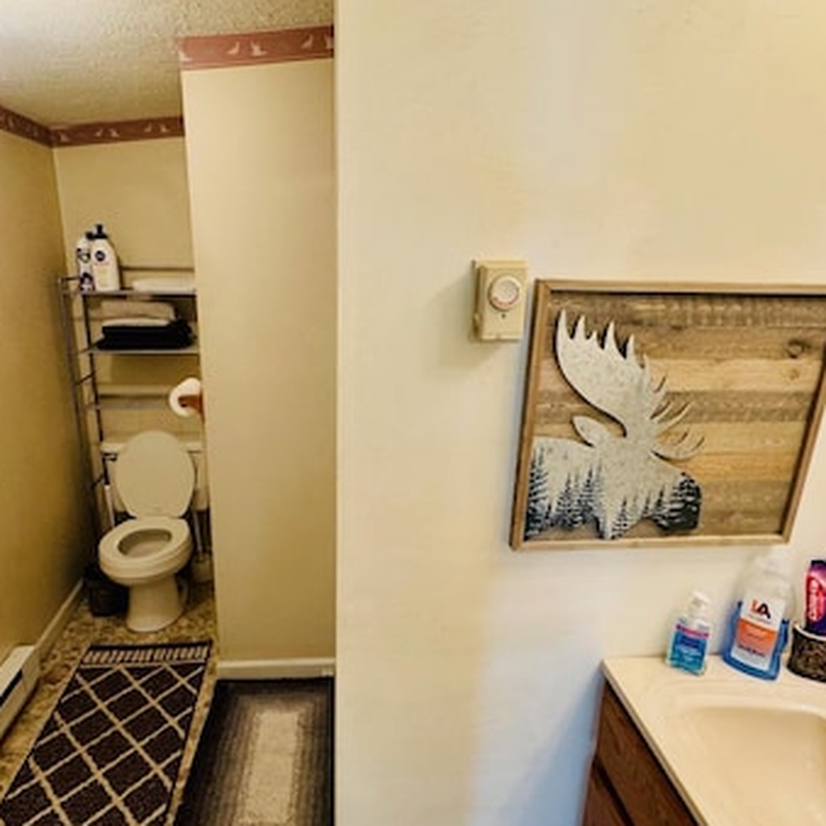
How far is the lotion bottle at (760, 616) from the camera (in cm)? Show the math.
Endpoints: (776, 554), (748, 675)
Actual size ~ 23.6 cm
Size in the image = sqrt((776 - 748)**2 + (675 - 554)**2) = 124 px
Focal length ~ 600 px
Depth = focal length * actual size / size in the image = 600 * 23.6 / 124 = 114.2 cm
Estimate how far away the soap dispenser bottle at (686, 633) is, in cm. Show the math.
Endpoints: (699, 592), (683, 672)
Actual size ~ 15.7 cm
Size in the image = sqrt((699 - 683)**2 + (672 - 592)**2) = 82 px
Depth = focal length * actual size / size in the image = 600 * 15.7 / 82 = 114.9 cm
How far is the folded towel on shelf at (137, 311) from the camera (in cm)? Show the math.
Endpoints: (97, 312), (177, 313)
Actual size ~ 37.7 cm
Size in the image = sqrt((177 - 97)**2 + (313 - 312)**2) = 80 px
Depth = focal length * actual size / size in the image = 600 * 37.7 / 80 = 282.8 cm
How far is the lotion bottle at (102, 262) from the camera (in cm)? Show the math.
Endpoints: (99, 224), (107, 291)
Actual size ~ 30.4 cm
Size in the image = sqrt((107 - 99)**2 + (291 - 224)**2) = 67 px
Depth = focal length * actual size / size in the image = 600 * 30.4 / 67 = 272.2 cm
